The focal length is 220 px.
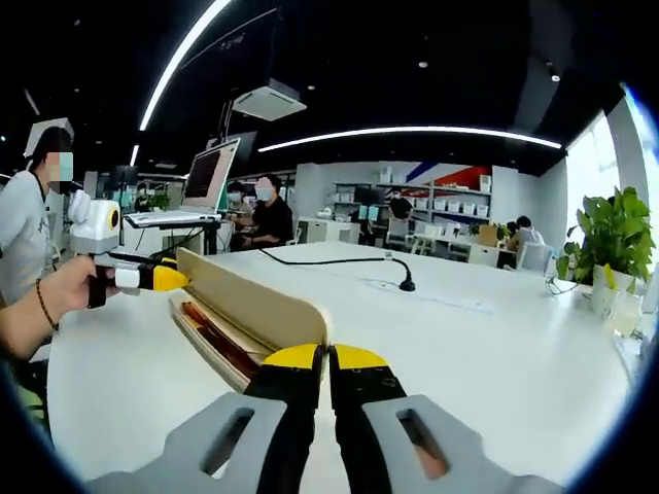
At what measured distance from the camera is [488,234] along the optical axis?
2.19 meters

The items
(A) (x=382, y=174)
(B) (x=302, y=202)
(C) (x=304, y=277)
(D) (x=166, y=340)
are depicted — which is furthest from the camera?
(B) (x=302, y=202)

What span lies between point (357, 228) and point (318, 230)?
39.82 inches

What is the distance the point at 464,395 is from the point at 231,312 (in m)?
0.23

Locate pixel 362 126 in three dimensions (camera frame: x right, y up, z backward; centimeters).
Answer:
(66.8, 227.2, -361.5)

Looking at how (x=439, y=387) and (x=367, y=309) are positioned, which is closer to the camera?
(x=439, y=387)

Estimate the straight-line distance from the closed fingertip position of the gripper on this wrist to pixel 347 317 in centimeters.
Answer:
19.1

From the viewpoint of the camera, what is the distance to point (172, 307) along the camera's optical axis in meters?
0.24

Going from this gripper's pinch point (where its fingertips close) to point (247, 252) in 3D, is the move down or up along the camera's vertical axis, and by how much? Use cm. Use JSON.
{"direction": "up", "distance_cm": 3.5}

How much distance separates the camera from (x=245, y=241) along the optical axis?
2070mm

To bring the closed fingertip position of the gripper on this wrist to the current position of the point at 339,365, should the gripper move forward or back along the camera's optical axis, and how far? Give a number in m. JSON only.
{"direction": "back", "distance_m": 0.044}

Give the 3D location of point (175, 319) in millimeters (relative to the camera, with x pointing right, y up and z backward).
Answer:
(-204, -98, -227)

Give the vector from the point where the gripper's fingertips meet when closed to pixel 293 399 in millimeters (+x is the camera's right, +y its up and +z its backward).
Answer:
(-23, 3, 68)

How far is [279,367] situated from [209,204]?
0.63 metres

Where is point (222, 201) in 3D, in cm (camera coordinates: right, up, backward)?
(-88.5, 38.3, -166.4)

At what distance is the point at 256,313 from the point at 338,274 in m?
0.40

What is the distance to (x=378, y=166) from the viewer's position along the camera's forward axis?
5.07 m

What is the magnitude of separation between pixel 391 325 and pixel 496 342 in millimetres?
169

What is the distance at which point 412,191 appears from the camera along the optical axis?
4656mm

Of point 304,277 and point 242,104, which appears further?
point 242,104

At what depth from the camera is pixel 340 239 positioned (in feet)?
12.24

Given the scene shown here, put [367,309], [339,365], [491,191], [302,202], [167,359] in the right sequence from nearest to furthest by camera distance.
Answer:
[339,365] < [167,359] < [367,309] < [491,191] < [302,202]

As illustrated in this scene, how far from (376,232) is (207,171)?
379.5cm

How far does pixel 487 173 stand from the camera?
3.67m

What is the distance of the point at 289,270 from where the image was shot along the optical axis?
53.9cm

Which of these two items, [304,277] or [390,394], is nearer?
[390,394]

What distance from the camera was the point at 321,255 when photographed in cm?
75.5
